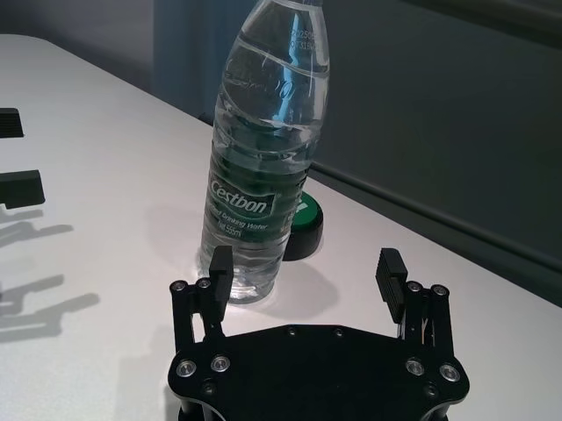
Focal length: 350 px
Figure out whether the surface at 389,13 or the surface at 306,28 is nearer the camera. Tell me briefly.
Going with the surface at 306,28.
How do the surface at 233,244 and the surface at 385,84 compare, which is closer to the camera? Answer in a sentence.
The surface at 233,244 sits closer.
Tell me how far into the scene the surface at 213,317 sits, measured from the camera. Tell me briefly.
13.5 cm from the camera.
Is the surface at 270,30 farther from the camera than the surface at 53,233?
no
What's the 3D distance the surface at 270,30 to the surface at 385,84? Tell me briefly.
Best guess: 45.2 cm.
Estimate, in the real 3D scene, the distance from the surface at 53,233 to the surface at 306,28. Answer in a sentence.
It's about 26.9 cm.
